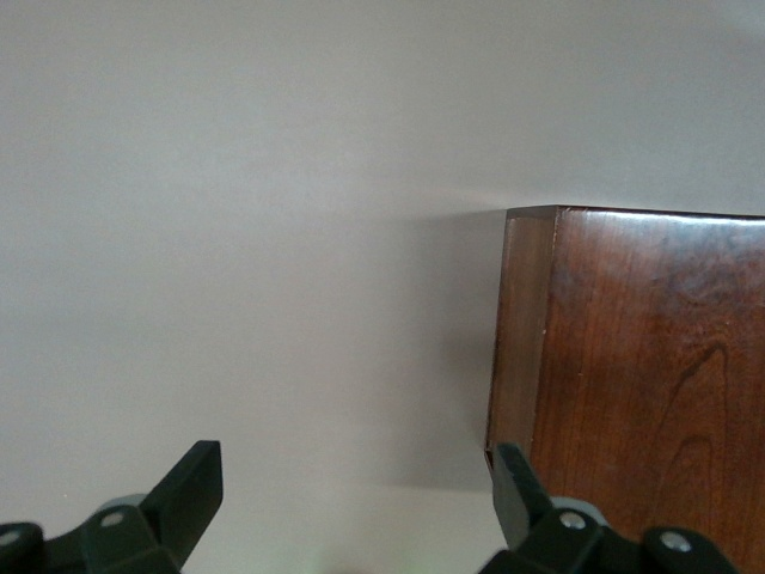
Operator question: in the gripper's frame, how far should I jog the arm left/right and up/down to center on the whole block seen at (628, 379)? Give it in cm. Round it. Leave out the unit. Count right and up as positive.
(+23, -4)
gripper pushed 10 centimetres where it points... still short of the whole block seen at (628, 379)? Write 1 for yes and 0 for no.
1
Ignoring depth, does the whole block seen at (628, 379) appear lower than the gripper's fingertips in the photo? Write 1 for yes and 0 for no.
0
